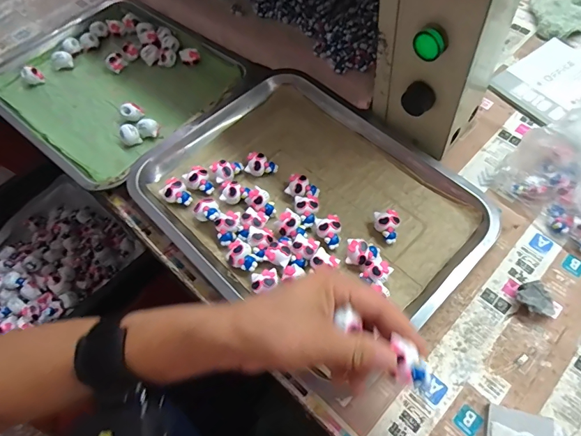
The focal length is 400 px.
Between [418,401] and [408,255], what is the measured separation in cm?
13.6

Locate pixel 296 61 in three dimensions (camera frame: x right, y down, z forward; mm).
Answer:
(10, -211, 546)

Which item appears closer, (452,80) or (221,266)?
(452,80)

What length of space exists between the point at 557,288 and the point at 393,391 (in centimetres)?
19.1

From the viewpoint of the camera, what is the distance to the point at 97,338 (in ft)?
0.963

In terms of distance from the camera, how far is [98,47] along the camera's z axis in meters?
0.645

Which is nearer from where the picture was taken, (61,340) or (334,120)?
(61,340)

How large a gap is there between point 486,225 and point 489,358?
0.128 meters

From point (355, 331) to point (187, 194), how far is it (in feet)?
0.861

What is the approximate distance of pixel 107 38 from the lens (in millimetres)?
647

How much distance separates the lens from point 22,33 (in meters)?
0.695

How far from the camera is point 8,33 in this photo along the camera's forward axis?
0.686m

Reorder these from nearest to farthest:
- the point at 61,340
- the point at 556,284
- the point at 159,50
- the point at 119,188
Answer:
the point at 61,340 → the point at 556,284 → the point at 119,188 → the point at 159,50

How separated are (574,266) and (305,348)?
0.985 feet

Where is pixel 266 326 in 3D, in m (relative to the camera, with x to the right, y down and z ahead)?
(-0.014, 0.068, 0.251)

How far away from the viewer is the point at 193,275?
1.374 feet

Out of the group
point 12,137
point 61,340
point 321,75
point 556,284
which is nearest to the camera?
point 61,340

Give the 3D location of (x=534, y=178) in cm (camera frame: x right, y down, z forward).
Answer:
(25.6, -4.1, 39.5)

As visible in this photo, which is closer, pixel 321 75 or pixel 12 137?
pixel 321 75

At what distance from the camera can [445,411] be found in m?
0.322

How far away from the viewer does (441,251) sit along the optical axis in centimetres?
39.2

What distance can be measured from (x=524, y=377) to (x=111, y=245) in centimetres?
63.6

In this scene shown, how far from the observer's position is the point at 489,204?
39.7 centimetres
